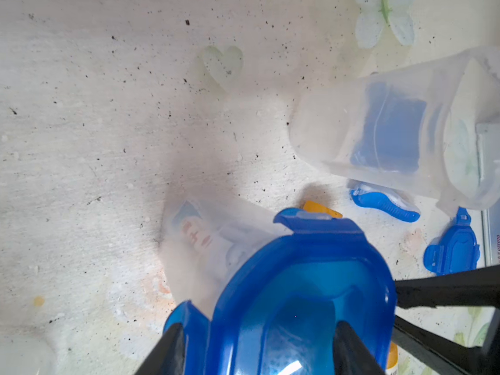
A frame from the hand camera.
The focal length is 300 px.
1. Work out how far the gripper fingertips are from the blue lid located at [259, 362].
Distance from the claw tips to the blue lid located at [259, 362] is estimated at 0.6cm.
